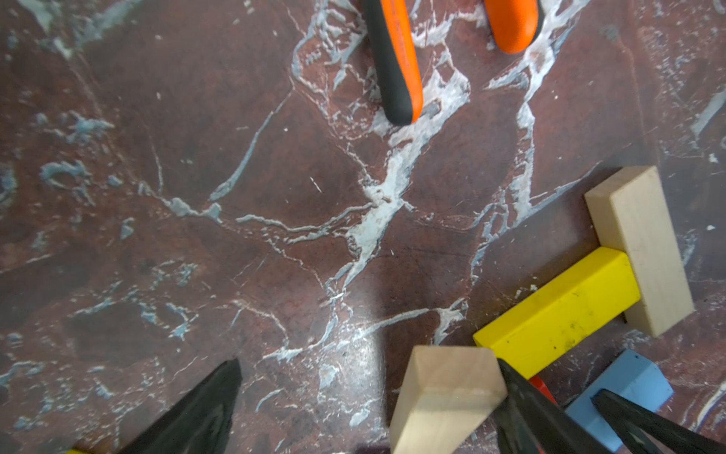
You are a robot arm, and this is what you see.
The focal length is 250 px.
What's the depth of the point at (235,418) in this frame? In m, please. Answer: about 0.13 m
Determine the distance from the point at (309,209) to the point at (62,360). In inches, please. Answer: about 5 in
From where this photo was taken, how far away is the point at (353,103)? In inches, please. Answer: about 5 in
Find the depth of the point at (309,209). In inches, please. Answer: about 5 in
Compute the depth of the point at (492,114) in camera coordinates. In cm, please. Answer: about 13 cm
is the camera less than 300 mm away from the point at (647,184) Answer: yes
